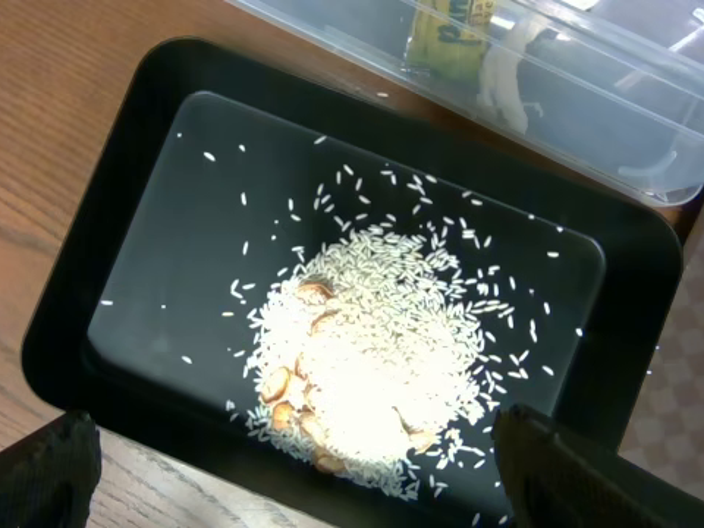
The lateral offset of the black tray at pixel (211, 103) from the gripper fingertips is 4 centimeters to the left.
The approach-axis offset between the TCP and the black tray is 21 centimeters.
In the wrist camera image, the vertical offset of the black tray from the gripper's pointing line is 4 centimeters up.
